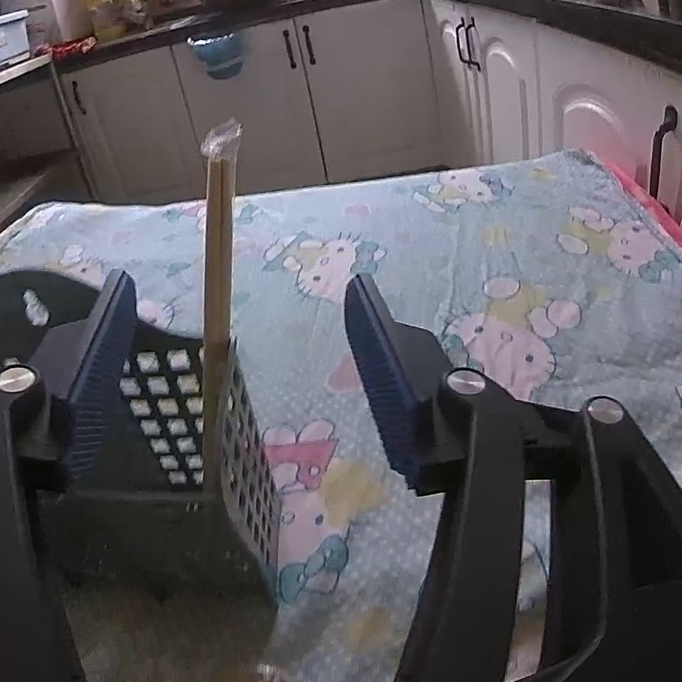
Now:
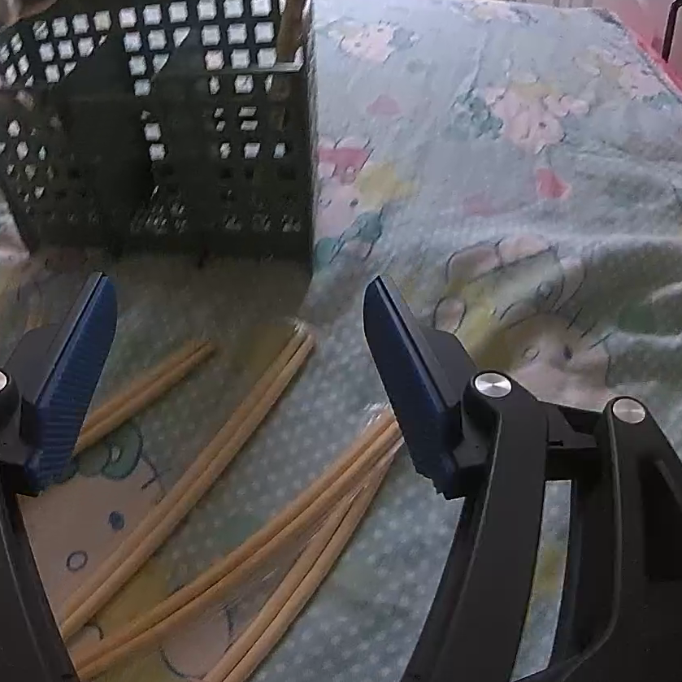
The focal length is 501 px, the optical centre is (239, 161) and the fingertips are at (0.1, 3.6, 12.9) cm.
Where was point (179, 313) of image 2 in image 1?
[146, 653]
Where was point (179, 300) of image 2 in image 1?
[143, 639]
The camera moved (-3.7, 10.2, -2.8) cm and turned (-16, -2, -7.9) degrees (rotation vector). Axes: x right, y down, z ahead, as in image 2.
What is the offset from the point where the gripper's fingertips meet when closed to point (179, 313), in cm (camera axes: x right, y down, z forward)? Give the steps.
In image 1: (146, 653)
Lens distortion: too large to triangulate
Depth by eye: about 22.9 cm
Right of the camera: about -2.9 cm
Down from the camera: about 7.2 cm
Offset = (right, down, depth) - fingertips = (-2.9, 7.2, 22.9) - (0.1, 3.6, 12.9) = (-3.0, 3.6, 10.0) cm
Between the fingers? no
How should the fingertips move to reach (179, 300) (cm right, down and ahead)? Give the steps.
In image 1: (143, 639)
Lens distortion: too large to triangulate
Depth by eye: about 23.5 cm
Right of the camera: about -2.9 cm
Down from the camera: about 6.7 cm
Offset = (right, down, depth) - fingertips = (-2.9, 6.7, 23.5) - (0.1, 3.6, 12.9) = (-3.0, 3.1, 10.6) cm
Between the fingers? no
